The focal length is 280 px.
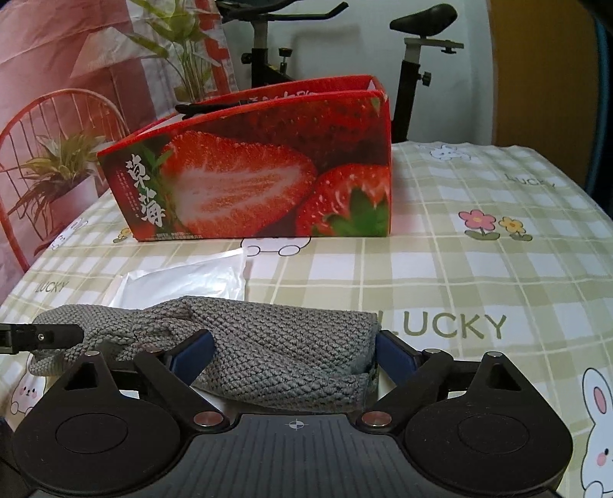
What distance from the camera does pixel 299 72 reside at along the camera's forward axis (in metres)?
1.134

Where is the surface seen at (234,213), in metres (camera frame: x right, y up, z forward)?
(-0.055, 0.052, 0.266)

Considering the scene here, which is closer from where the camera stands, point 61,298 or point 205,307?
point 205,307

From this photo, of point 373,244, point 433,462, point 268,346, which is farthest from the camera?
point 373,244

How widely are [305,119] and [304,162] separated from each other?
3.6 cm

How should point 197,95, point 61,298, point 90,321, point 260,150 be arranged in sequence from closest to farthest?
1. point 90,321
2. point 260,150
3. point 61,298
4. point 197,95

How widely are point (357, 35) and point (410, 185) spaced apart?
3.570ft

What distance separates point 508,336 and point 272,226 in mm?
220

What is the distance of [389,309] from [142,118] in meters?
0.803

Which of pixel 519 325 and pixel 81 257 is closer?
pixel 519 325

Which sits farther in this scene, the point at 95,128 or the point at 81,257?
the point at 95,128

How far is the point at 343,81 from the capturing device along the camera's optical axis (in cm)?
34.0

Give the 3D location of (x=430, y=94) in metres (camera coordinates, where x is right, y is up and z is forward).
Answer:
(0.588, 0.744, 0.955)

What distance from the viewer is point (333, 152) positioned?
20.6 centimetres

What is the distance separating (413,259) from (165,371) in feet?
0.660

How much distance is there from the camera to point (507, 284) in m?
0.175

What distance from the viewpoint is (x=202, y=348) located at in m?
0.120

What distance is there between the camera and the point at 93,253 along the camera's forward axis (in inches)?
13.50

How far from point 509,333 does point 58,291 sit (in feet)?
1.581

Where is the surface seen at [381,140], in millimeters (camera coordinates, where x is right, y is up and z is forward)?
(65, 94, 190)

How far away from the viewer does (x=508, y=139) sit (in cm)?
48.5

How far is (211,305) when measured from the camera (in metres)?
0.156

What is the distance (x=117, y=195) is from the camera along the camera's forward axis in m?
0.286
